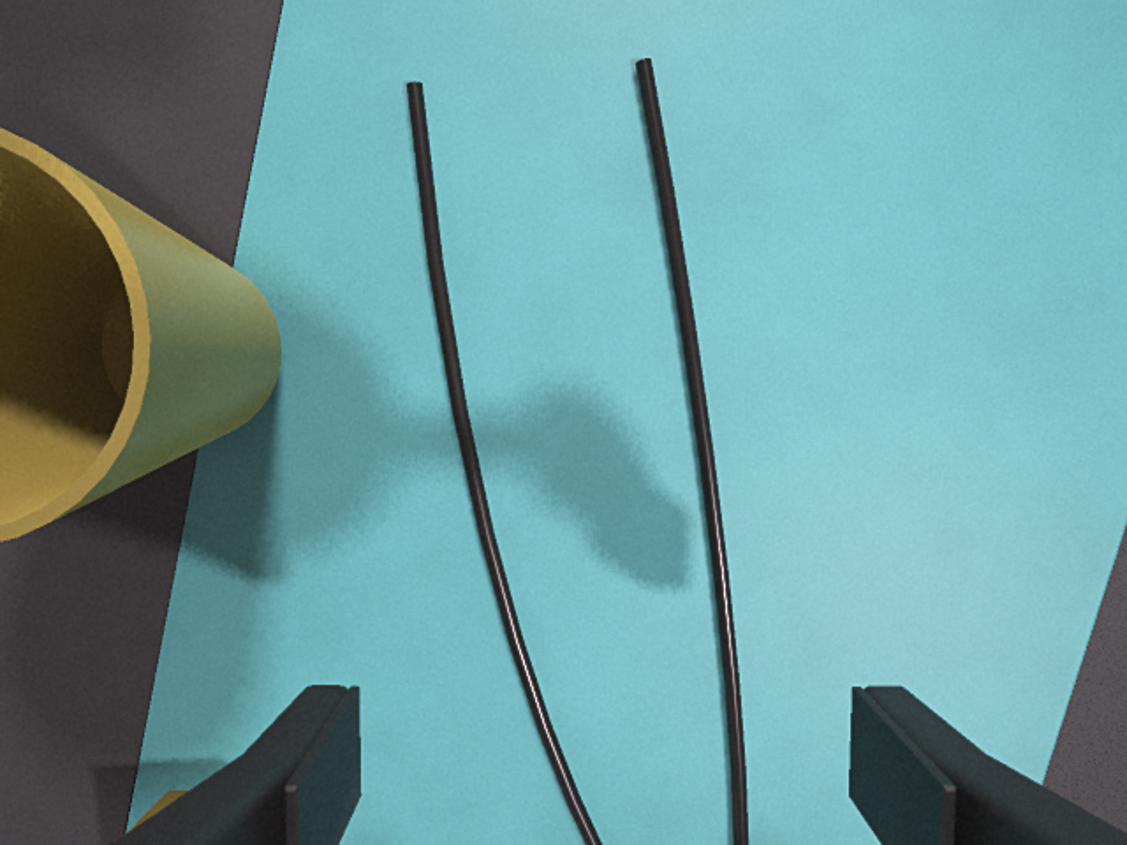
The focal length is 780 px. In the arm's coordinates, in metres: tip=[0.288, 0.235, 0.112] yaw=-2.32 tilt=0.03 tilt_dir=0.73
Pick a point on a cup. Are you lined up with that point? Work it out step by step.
Cup: at (87, 342)
Going straight down, the gripper lands at: (597, 618)
Offset right in the image ≈ -0.148 m
Offset up in the image ≈ 0.083 m
Image right, in the arm's axes = (cos(yaw), sin(yaw)) = (cos(-2.32), sin(-2.32)) = (-0.681, -0.732)
Image up, in the arm's axes = (-sin(yaw), cos(yaw)) = (0.732, -0.681)
Move = offset right × image right + offset up × image up = -0.148 × (-0.681, -0.732) + 0.083 × (0.732, -0.681) = (0.162, 0.052) m
New position = tip + move = (0.288, 0.235) + (0.162, 0.052) = (0.450, 0.287) m
Distance to move = √(0.162² + 0.052²) = 0.170 m
Lined up (within 0.02 m)? 0.170 ≥ 0.02, so no
